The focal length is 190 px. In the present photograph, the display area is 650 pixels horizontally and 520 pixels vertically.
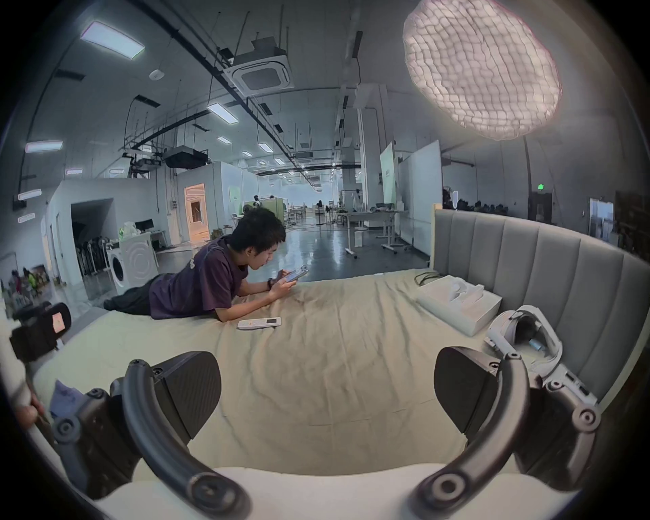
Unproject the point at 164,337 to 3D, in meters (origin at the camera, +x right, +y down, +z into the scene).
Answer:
(-0.604, 0.291, 0.524)

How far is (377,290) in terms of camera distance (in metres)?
0.849

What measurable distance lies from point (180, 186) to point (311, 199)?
5263 millimetres

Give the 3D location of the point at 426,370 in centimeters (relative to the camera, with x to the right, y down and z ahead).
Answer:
(24.9, 27.0, 37.9)

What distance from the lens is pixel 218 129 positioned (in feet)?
16.962

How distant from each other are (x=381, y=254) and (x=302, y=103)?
571.4 centimetres

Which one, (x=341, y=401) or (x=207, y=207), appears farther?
(x=207, y=207)

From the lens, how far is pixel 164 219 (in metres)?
5.410

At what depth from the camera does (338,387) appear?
0.376 metres

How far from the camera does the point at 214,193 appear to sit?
610.6cm

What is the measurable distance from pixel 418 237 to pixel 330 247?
1772mm

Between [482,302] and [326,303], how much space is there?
59.7 cm

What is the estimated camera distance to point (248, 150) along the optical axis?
631.5 cm

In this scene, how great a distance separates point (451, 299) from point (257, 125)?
7.517m

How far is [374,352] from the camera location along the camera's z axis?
1.557 feet

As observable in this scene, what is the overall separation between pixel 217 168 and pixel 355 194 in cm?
512.6

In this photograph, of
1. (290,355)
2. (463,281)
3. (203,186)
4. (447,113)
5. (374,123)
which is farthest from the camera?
(203,186)

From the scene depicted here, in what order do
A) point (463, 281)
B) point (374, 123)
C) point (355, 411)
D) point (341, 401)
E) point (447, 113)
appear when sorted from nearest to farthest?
point (355, 411), point (341, 401), point (463, 281), point (447, 113), point (374, 123)

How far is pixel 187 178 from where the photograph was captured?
5.764m

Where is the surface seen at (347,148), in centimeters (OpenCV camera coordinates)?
(83.4, -409.7, 631.0)

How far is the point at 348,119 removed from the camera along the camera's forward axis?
5.535 m

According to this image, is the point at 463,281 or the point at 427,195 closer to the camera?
the point at 463,281
